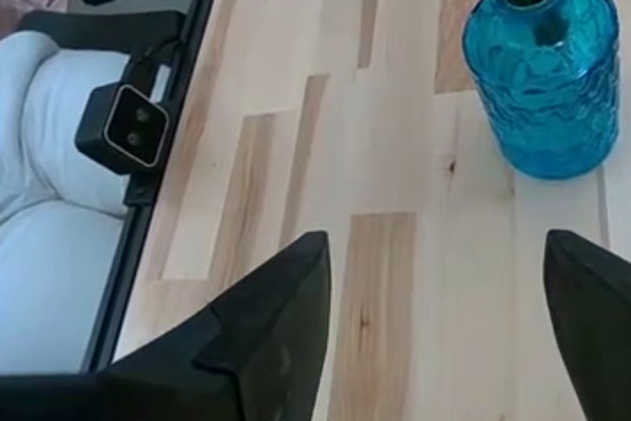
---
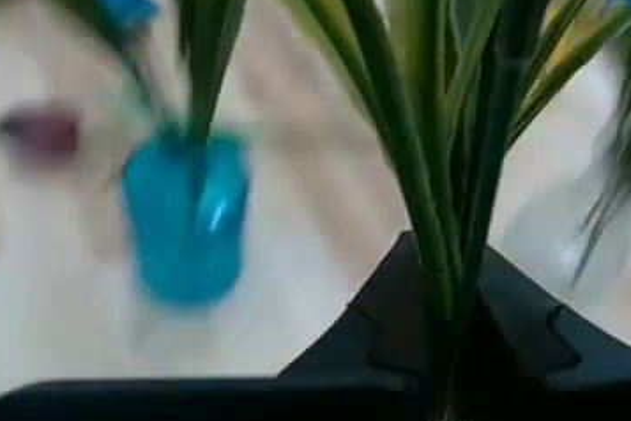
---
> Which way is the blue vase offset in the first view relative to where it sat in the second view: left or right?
Right
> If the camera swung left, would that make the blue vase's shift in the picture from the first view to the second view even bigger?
No
